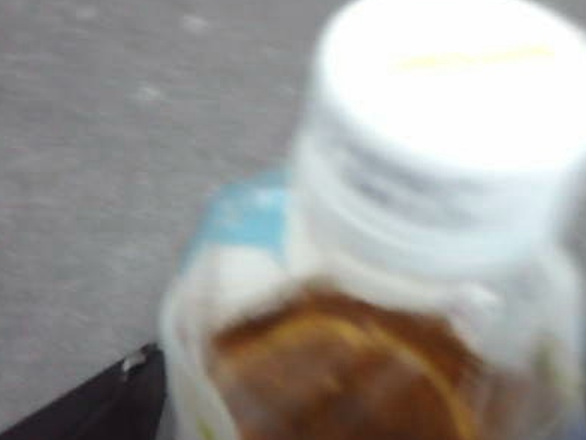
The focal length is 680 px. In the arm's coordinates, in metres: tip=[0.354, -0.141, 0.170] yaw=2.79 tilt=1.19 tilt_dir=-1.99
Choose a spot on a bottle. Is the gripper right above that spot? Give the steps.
Bottle: at (374, 338)
Spot straight below the gripper: (379, 360)
Offset right in the image ≈ -0.005 m
Offset up in the image ≈ -0.012 m (measured in the arm's xy plane; from this camera angle, the point appears above the landing spot)
Image right, in the arm's axes = (cos(yaw), sin(yaw)) = (cos(2.79), sin(2.79)) = (-0.939, 0.344)
Image up, in the arm's axes = (-sin(yaw), cos(yaw)) = (-0.344, -0.939)
Move = offset right * image right + offset up * image up = -0.005 * (-0.939, 0.344) + (-0.012) * (-0.344, -0.939) = (0.009, 0.010) m
Target = tip + move = (0.354, -0.141) + (0.009, 0.010) = (0.363, -0.131) m
Distance to move = sqrt(0.009^2 + 0.010^2) = 0.013 m
Lined up (within 0.02 m)? 0.013 < 0.02, so yes
